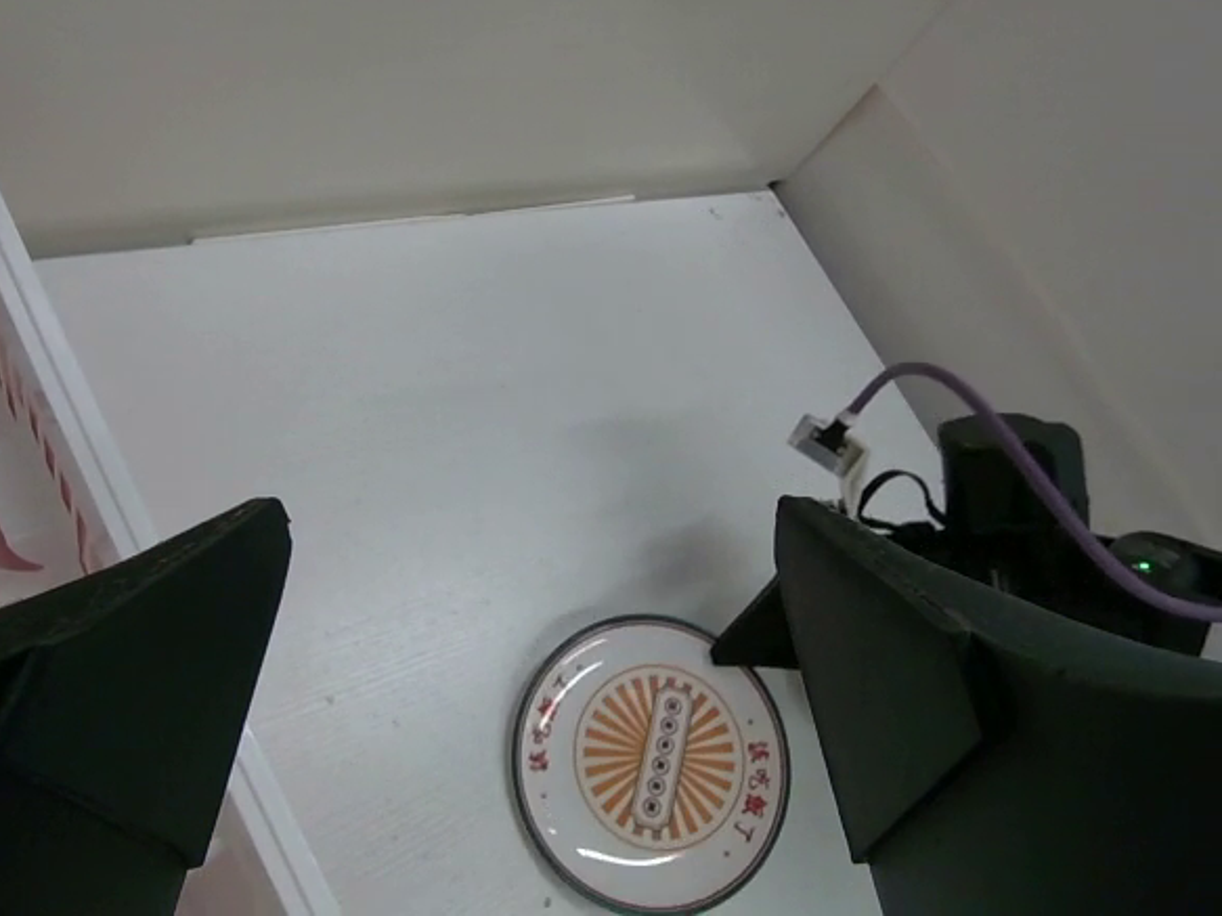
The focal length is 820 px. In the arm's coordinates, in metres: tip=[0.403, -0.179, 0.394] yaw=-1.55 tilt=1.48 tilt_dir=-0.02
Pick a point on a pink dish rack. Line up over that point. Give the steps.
Pink dish rack: pixel (9, 495)
Where the gripper would land: (264, 804)
Error right in the picture ≈ -0.152 m
Error up in the picture ≈ 0.122 m
Picture right, in the arm's axes = (cos(yaw), sin(yaw)) = (cos(-1.55), sin(-1.55)) = (0.021, -1.000)
Picture up, in the arm's axes = (-sin(yaw), cos(yaw)) = (1.000, 0.021)
Move = error right · picture right + error up · picture up = -0.152 · (0.021, -1.000) + 0.122 · (1.000, 0.021) = (0.119, 0.155) m
Goal = tip + move = (0.403, -0.179) + (0.119, 0.155) = (0.522, -0.024) m
Length of the move = √(0.119² + 0.155²) = 0.195 m
Lined up before the move (within 0.02 m)? 0.195 ≥ 0.02, so no
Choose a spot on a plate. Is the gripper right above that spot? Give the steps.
Plate: pixel (650, 749)
Where the gripper would land: (264, 804)
Error right in the picture ≈ 0.238 m
Error up in the picture ≈ 0.047 m
Picture right, in the arm's axes = (cos(yaw), sin(yaw)) = (cos(-1.55), sin(-1.55)) = (0.021, -1.000)
Picture up, in the arm's axes = (-sin(yaw), cos(yaw)) = (1.000, 0.021)
Move = error right · picture right + error up · picture up = 0.238 · (0.021, -1.000) + 0.047 · (1.000, 0.021) = (0.052, -0.237) m
Goal = tip + move = (0.403, -0.179) + (0.052, -0.237) = (0.455, -0.416) m
Length of the move = √(0.052² + (-0.237)²) = 0.243 m
Lined up (within 0.02 m)? 0.243 ≥ 0.02, so no
